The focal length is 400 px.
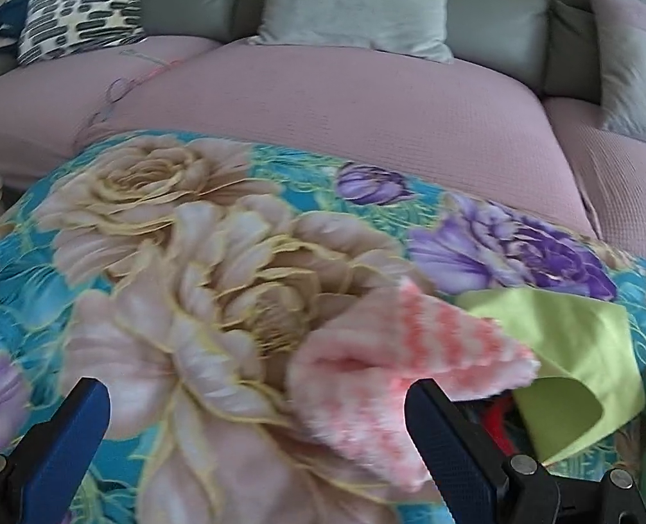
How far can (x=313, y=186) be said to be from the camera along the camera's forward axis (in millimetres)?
359

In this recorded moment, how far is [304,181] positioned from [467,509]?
32.4 centimetres

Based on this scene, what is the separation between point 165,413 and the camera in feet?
0.680

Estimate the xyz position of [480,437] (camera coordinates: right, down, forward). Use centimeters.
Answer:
(4.0, 4.2, 8.5)

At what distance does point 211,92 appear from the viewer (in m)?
0.536

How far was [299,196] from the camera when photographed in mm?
347

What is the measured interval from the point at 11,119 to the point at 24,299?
0.664 metres

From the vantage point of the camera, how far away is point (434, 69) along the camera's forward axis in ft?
2.047

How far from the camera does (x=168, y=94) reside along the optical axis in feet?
1.795

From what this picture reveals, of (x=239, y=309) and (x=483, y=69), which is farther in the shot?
(x=483, y=69)

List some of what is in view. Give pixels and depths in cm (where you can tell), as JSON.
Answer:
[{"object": "floral blanket", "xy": [192, 320], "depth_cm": 25.0}, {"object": "fluffy pink cloth", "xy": [399, 387]}]

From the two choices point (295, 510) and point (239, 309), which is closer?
point (295, 510)

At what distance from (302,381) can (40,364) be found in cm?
18.3

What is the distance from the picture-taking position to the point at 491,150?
0.443 m

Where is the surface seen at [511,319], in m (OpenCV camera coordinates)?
(0.129, 0.037, 0.244)

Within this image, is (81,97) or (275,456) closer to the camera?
(275,456)

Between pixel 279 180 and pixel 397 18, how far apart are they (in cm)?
52.9

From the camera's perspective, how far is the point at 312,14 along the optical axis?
0.676 meters
